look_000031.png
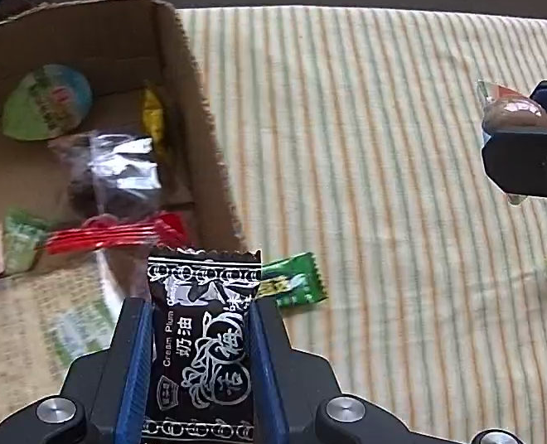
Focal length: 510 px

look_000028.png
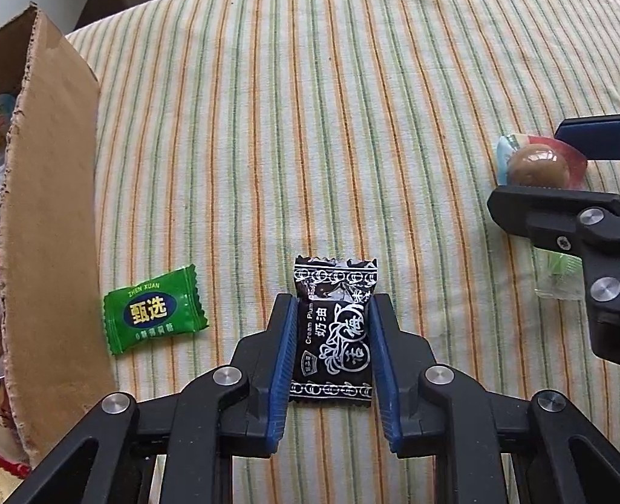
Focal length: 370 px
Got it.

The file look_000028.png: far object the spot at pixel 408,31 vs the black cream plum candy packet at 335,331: spot at pixel 408,31
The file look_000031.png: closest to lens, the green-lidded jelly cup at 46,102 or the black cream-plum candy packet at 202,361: black cream-plum candy packet
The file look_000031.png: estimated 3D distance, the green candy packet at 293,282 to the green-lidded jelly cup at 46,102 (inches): 6.0
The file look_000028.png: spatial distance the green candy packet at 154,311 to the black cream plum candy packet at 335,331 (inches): 2.6
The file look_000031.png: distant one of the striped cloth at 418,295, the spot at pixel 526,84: spot at pixel 526,84
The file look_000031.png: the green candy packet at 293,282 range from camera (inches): 9.2
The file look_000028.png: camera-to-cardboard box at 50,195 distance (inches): 4.3
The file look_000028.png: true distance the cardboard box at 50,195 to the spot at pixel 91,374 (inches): 2.6
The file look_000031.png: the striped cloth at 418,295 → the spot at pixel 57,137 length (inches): 7.8
